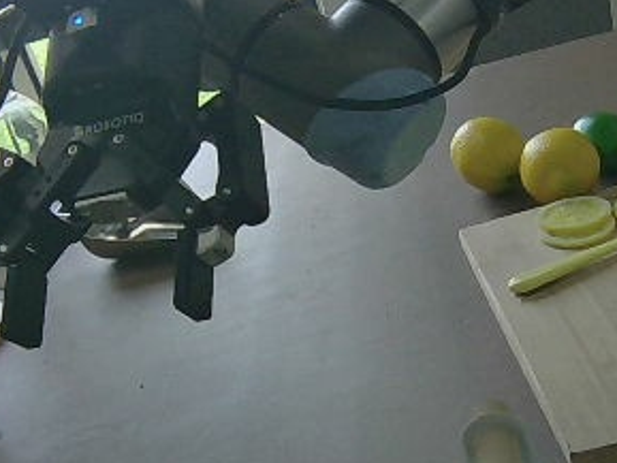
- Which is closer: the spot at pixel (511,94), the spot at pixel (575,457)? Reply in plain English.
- The spot at pixel (575,457) is closest.
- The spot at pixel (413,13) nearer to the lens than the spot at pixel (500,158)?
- Yes
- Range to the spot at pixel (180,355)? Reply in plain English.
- About 77.3 cm from the camera.
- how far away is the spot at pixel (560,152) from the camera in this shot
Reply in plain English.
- The depth is 80.7 cm.
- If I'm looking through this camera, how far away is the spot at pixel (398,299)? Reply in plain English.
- 74.8 cm from the camera.
